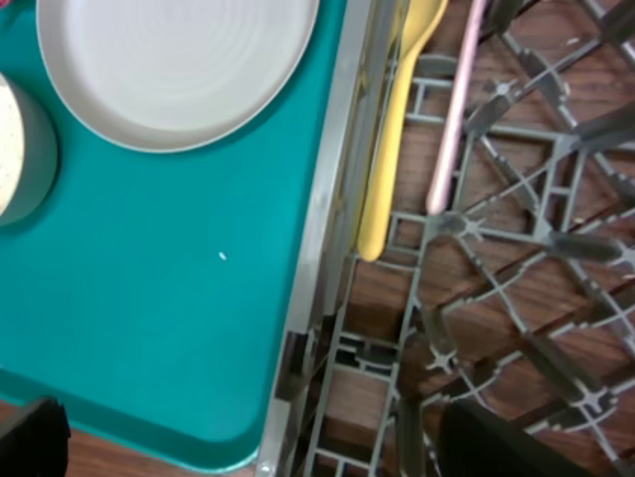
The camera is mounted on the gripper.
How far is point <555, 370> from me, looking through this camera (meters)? Its depth is about 0.214 meters.
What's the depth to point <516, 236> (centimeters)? The depth is 26.3 centimeters.
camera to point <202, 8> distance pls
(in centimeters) 29.7 centimeters.
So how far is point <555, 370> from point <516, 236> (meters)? Best guess: 0.074 meters.
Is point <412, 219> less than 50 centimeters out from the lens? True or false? True
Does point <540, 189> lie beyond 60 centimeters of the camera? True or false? False
